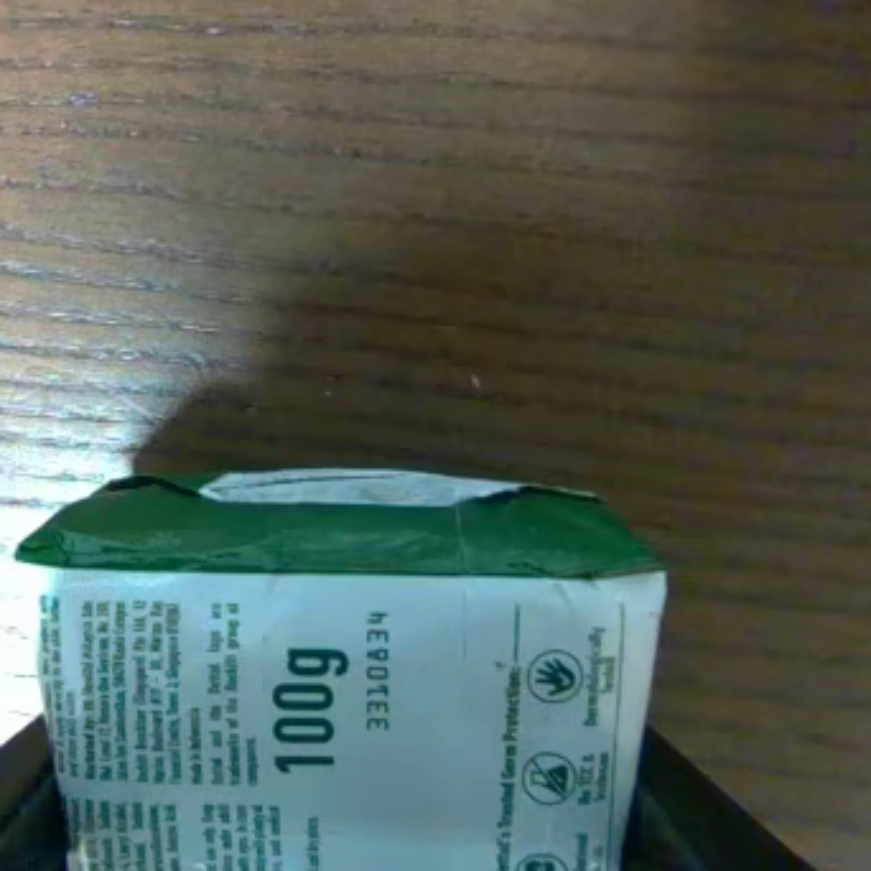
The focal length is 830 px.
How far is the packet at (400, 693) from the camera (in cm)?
6.7
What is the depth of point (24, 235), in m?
0.09
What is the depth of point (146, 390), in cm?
9.4
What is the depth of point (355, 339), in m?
0.09
